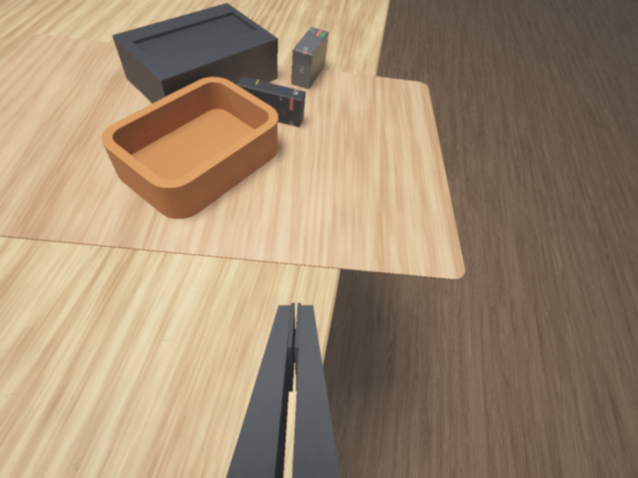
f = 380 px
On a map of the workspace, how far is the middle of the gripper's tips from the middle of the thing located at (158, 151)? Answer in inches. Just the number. 9
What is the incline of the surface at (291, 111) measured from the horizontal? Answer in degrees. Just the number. 90
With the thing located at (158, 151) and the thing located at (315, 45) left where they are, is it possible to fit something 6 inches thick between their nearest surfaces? no
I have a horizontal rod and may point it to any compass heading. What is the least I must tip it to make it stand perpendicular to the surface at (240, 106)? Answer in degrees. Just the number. 0
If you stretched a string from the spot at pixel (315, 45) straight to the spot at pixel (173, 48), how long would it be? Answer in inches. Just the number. 5
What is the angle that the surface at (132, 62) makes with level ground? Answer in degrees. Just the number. 90
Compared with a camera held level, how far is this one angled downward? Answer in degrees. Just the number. 55
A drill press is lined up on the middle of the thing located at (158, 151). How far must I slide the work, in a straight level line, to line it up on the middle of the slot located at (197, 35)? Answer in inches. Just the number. 5
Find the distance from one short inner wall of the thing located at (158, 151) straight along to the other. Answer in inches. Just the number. 4
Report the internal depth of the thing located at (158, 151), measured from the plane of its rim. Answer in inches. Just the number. 1
